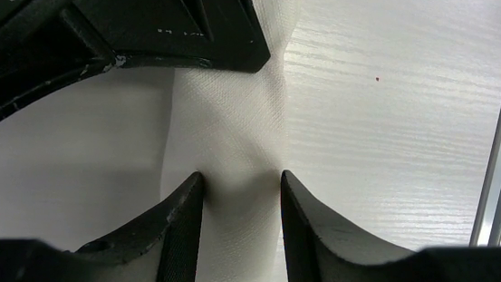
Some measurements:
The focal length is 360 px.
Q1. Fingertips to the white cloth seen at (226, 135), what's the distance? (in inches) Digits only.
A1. 0.8

